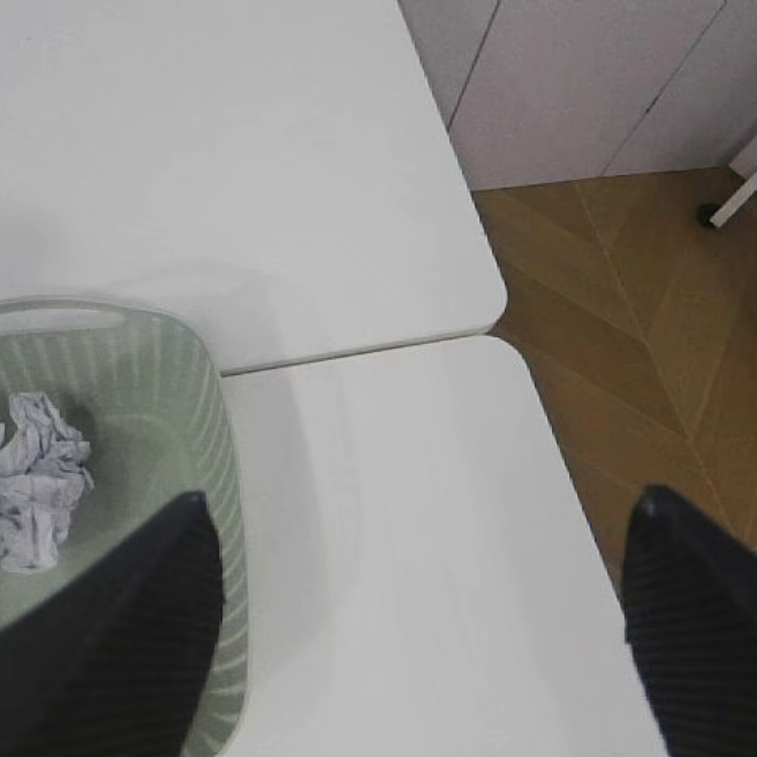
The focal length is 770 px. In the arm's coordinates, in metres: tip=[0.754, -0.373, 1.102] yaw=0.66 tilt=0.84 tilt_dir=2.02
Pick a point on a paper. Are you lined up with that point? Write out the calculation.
Paper: pixel (22, 484)
Spot straight below the gripper: (268, 624)
Gap right in the picture ~ -0.119 m
Gap up in the picture ~ 0.059 m
Picture right, in the arm's axes = (cos(yaw), sin(yaw)) = (cos(0.66), sin(0.66)) = (0.790, 0.613)
Picture up, in the arm's axes = (-sin(yaw), cos(yaw)) = (-0.613, 0.790)
Move = gap right * picture right + gap up * picture up = -0.119 * (0.790, 0.613) + 0.059 * (-0.613, 0.790) = (-0.130, -0.026) m
Goal = tip + move = (0.754, -0.373) + (-0.130, -0.026) = (0.624, -0.399) m
Distance to move = sqrt((-0.130)**2 + (-0.026)**2) = 0.133 m
Lined up (within 0.02 m)? 0.133 >= 0.02, so no
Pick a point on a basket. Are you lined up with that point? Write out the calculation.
Basket: pixel (128, 374)
Spot straight below the gripper: (268, 624)
Gap right in the picture ~ -0.083 m
Gap up in the picture ~ 0.123 m
Picture right, in the arm's axes = (cos(yaw), sin(yaw)) = (cos(0.66), sin(0.66)) = (0.790, 0.613)
Picture up, in the arm's axes = (-sin(yaw), cos(yaw)) = (-0.613, 0.790)
Move = gap right * picture right + gap up * picture up = -0.083 * (0.790, 0.613) + 0.123 * (-0.613, 0.790) = (-0.141, 0.046) m
Goal = tip + move = (0.754, -0.373) + (-0.141, 0.046) = (0.613, -0.327) m
Distance to move = sqrt((-0.141)**2 + 0.046**2) = 0.148 m
Lined up (within 0.02 m)? 0.148 >= 0.02, so no
